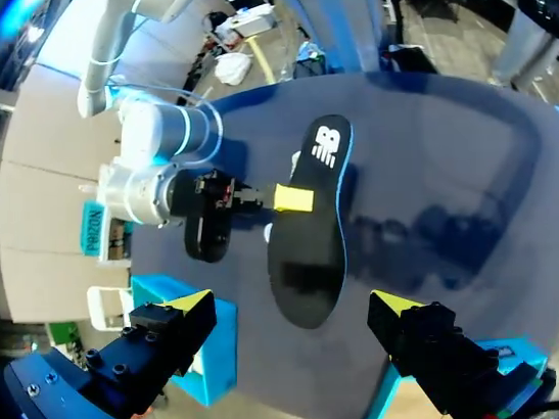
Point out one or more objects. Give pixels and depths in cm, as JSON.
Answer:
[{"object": "insole", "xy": [311, 228], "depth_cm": 22.4}]

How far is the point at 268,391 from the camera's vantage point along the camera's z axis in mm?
457

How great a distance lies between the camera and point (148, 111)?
0.277 m

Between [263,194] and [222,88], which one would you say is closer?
[263,194]

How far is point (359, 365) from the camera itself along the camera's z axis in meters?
0.371

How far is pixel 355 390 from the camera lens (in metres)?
0.359

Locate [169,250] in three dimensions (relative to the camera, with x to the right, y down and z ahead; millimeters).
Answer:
(-397, 146, 694)

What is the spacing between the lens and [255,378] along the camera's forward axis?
0.480m

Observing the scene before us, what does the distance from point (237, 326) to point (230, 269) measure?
0.164 meters

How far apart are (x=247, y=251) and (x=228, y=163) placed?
262 millimetres

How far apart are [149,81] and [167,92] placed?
26.1cm

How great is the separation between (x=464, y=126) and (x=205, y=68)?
265.1 centimetres

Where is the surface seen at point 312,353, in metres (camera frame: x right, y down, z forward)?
(0.073, 0.340, 0.426)

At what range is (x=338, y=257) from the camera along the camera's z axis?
0.208 m

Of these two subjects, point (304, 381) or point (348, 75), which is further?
point (348, 75)

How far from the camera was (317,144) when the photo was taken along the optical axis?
0.817 feet

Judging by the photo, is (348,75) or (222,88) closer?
(348,75)

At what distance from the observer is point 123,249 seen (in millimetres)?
1429
